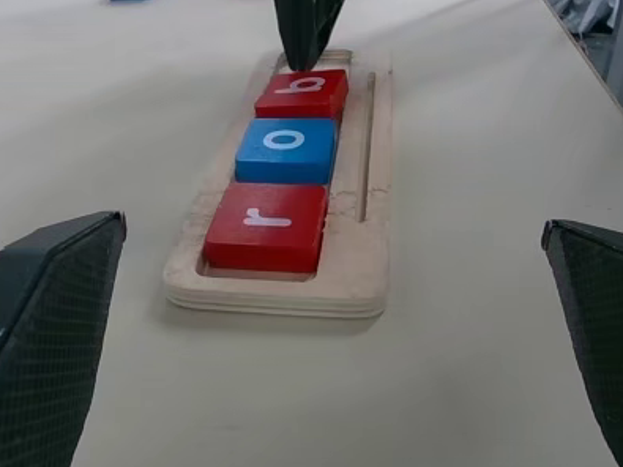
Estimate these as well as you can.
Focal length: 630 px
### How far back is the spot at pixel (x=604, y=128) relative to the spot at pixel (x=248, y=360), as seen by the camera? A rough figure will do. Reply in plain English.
By about 8 centimeters.

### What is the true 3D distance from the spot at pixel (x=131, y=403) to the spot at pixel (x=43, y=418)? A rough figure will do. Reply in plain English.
It's about 7 centimeters.

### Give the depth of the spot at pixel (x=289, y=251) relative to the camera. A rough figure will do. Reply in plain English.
Maybe 16 centimeters.

